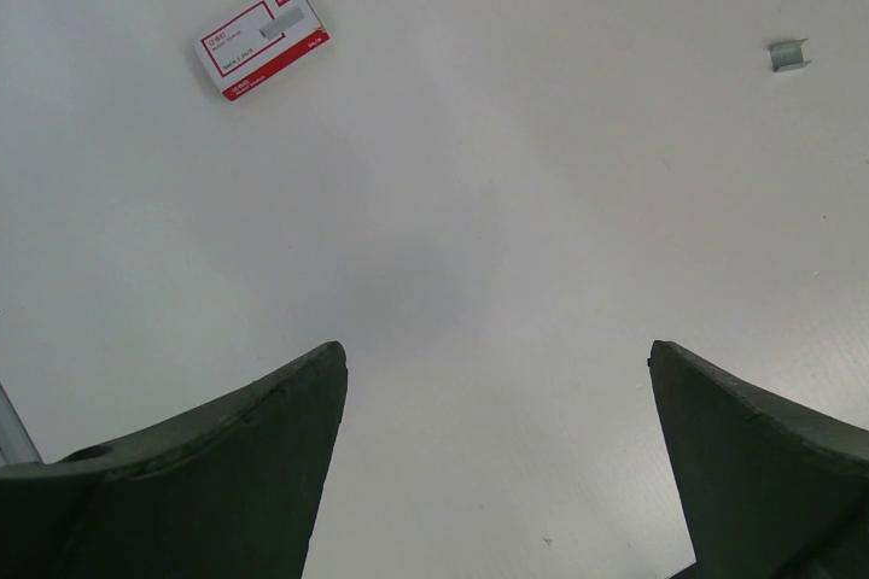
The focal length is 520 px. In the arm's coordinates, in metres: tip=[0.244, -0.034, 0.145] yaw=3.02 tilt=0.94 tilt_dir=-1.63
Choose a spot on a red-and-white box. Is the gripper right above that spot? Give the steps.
Red-and-white box: at (264, 36)
Where the gripper would land: (521, 338)
Error right in the image ≈ -0.141 m
Error up in the image ≈ 0.168 m
Image right, in the arm's axes = (cos(yaw), sin(yaw)) = (cos(3.02), sin(3.02)) = (-0.993, 0.121)
Image up, in the arm's axes = (-sin(yaw), cos(yaw)) = (-0.121, -0.993)
Move = error right × image right + error up × image up = -0.141 × (-0.993, 0.121) + 0.168 × (-0.121, -0.993) = (0.120, -0.184) m
Goal = tip + move = (0.244, -0.034) + (0.120, -0.184) = (0.364, -0.218) m
Length of the move = √(0.120² + (-0.184)²) = 0.220 m
Lined up (within 0.02 m)? 0.220 ≥ 0.02, so no
